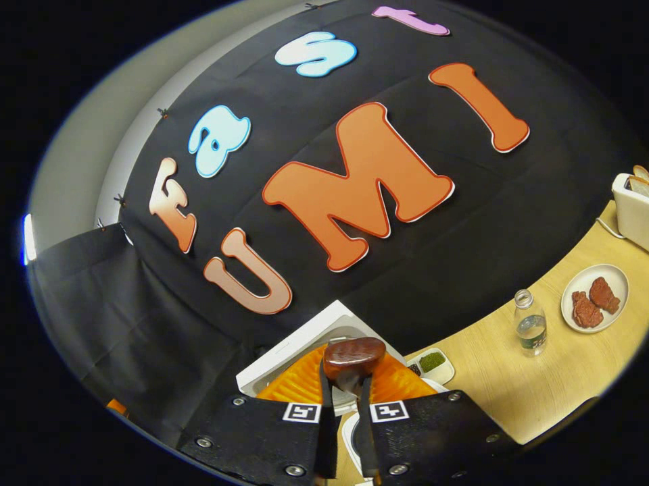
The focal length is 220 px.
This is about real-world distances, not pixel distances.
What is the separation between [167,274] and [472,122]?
3.148 feet

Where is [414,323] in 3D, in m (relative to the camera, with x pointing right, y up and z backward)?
(0.237, -0.247, -0.507)

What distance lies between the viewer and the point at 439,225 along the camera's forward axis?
41.9cm

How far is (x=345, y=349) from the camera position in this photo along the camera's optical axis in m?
0.102

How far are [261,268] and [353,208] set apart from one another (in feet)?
0.945

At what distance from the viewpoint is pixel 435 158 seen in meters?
0.372

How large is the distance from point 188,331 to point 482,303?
94.5 cm

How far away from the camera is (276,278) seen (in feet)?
1.789

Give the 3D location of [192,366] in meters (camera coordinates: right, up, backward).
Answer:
(-0.581, -0.587, -0.642)

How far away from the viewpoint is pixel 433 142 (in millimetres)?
361

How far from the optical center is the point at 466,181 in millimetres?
368

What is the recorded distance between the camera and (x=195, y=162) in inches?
18.80

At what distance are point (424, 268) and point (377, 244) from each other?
130 mm

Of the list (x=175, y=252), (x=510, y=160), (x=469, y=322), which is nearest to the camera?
(x=510, y=160)

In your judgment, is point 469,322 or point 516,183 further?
point 469,322

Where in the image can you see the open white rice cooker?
(304, 337)

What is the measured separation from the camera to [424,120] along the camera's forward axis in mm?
348

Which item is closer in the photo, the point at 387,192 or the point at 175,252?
the point at 387,192

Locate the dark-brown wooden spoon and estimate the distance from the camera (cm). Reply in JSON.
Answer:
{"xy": [352, 357], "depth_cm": 9.5}
